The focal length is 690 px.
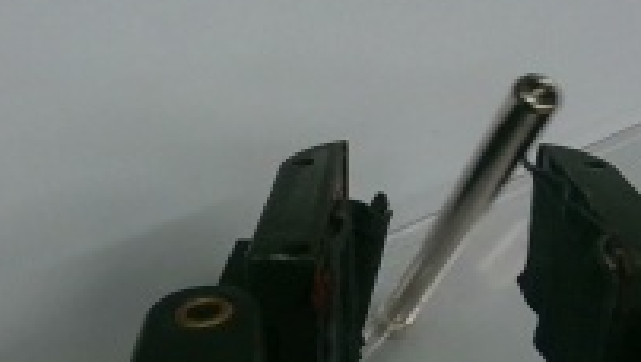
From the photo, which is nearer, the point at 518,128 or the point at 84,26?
the point at 518,128

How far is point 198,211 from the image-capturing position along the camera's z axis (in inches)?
5.62

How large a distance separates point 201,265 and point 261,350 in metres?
0.072

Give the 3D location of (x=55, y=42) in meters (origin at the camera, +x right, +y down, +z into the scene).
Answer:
(-0.058, -0.031, 0.158)

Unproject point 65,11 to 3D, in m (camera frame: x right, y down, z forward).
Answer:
(-0.058, -0.039, 0.164)

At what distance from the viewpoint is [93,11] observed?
0.165 m

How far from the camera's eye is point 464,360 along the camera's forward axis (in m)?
0.136

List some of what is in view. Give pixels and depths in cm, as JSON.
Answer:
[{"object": "leaning metal pin", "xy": [468, 195], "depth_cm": 9.3}]

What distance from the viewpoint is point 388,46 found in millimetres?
179

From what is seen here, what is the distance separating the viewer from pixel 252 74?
165 millimetres

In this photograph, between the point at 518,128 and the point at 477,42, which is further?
the point at 477,42

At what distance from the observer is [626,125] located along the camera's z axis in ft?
0.593

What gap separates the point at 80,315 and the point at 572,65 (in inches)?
5.58

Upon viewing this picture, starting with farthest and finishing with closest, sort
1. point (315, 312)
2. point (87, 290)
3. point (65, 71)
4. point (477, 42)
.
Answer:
1. point (477, 42)
2. point (65, 71)
3. point (87, 290)
4. point (315, 312)

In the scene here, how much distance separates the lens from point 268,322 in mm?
77

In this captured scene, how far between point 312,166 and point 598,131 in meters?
0.109

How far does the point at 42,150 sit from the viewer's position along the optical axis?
0.143 m

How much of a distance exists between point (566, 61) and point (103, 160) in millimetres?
126
